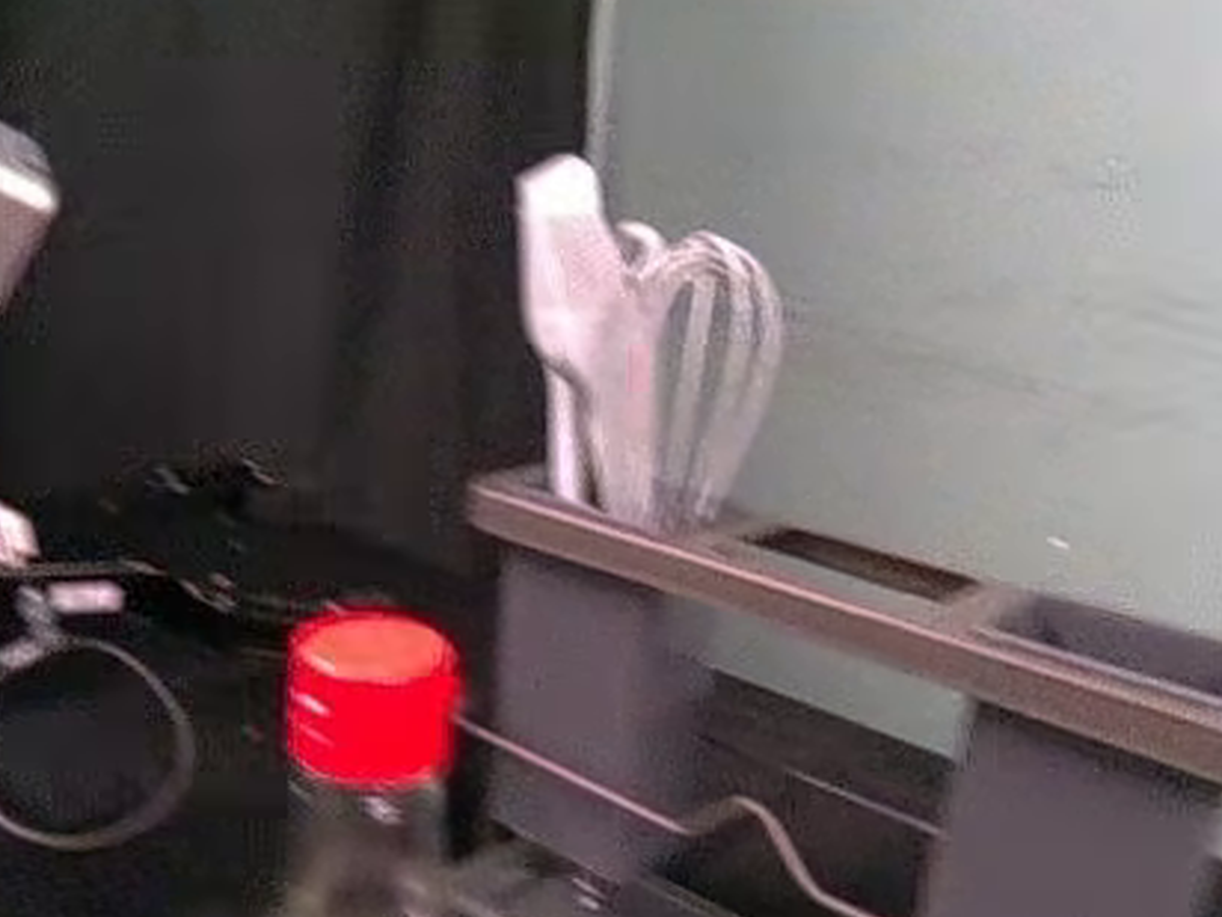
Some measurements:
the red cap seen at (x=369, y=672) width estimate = 3.0 cm
